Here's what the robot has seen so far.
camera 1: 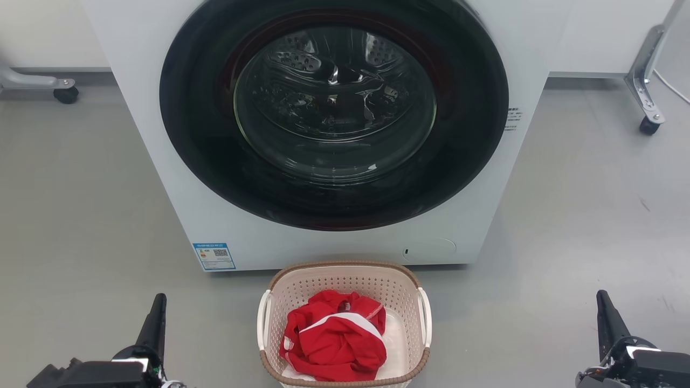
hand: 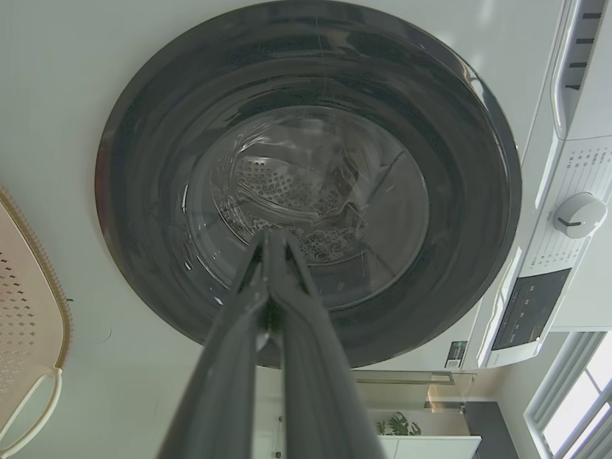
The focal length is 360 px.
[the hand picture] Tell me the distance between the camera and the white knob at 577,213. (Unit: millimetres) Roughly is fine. 423
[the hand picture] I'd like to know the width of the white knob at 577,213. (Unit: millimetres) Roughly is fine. 51
